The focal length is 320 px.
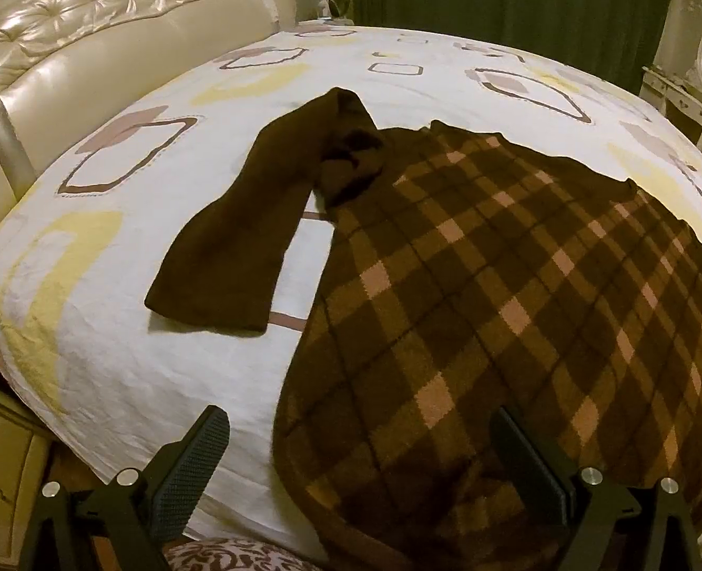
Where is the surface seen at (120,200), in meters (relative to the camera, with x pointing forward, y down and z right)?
(0.285, -0.101, -0.253)

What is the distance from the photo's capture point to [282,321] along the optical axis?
175 mm

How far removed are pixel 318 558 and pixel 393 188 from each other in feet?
0.808

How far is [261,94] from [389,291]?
45.6cm

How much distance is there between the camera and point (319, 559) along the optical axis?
0.130 meters

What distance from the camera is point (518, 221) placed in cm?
20.6

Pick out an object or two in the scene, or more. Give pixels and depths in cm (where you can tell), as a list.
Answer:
- white sheet (135, 354): 16.6 cm
- brown plaid sweater (514, 302): 16.1 cm
- cream tufted headboard (67, 54)

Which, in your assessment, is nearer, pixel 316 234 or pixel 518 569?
pixel 518 569

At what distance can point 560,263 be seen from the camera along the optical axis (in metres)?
0.179

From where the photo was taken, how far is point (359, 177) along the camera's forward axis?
23.1 cm

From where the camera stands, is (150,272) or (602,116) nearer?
(150,272)

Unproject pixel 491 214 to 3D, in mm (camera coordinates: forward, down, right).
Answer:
(210, -52, 98)

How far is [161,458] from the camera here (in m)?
0.069

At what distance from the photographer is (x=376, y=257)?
18.9 cm

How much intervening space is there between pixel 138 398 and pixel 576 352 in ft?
0.816

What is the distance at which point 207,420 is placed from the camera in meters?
0.089

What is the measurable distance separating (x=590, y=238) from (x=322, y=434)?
22.9 cm

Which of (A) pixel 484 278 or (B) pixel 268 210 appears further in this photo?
(B) pixel 268 210
